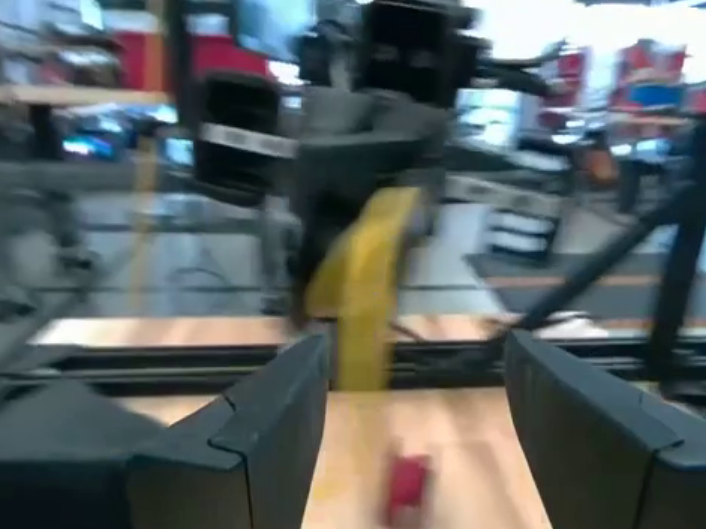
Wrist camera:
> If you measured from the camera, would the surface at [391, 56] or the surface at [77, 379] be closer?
The surface at [391, 56]
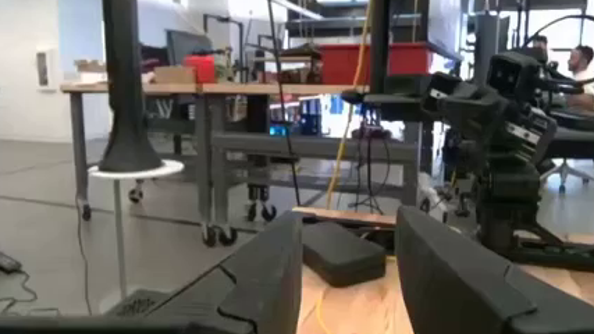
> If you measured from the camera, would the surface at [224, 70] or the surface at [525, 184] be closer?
The surface at [525, 184]
